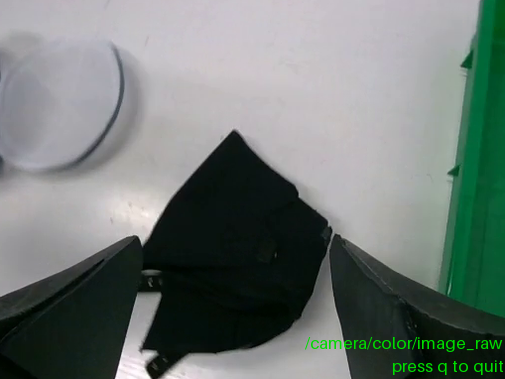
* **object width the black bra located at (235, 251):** 186 millimetres.
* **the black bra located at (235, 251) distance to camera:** 328 millimetres.
